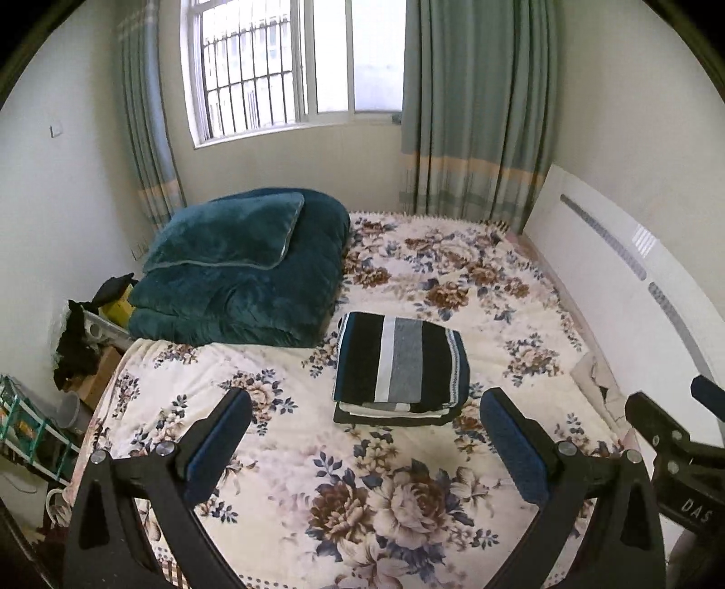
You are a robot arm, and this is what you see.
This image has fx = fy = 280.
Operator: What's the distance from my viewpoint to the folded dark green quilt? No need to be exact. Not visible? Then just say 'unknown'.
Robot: approx. 30 inches
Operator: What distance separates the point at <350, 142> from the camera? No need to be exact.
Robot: approx. 49 inches
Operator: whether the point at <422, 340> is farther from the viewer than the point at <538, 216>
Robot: no
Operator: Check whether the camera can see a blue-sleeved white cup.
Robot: no
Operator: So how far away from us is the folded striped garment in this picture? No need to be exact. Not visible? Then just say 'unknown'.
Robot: approx. 21 inches
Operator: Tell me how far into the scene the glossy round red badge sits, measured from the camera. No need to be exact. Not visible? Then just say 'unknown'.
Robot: unknown
